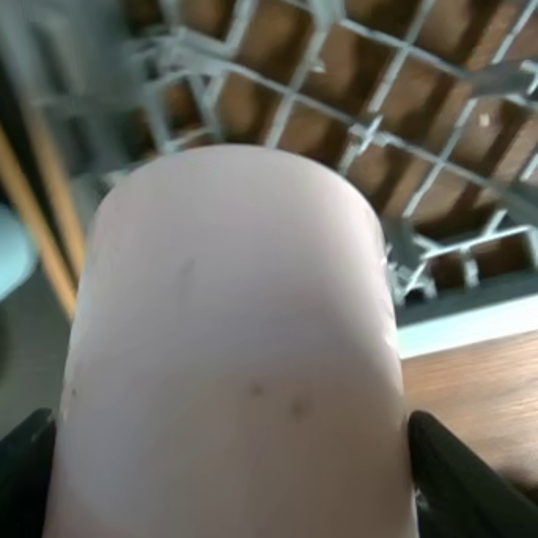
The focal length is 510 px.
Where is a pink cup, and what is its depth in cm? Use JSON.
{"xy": [228, 334], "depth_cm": 7.2}
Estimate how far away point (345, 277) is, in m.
0.082
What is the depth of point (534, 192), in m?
0.211
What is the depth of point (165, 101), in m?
0.270
